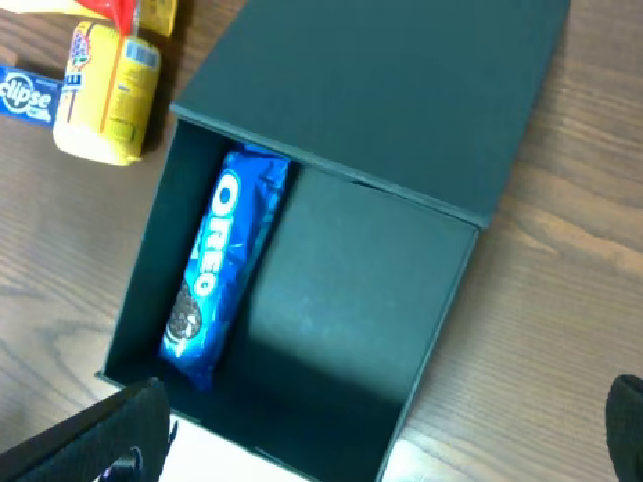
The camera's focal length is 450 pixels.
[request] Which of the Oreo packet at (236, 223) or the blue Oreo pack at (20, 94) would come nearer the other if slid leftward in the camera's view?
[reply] the Oreo packet
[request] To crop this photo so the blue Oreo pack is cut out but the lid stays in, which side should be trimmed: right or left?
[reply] left
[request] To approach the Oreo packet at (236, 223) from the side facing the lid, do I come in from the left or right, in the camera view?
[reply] right
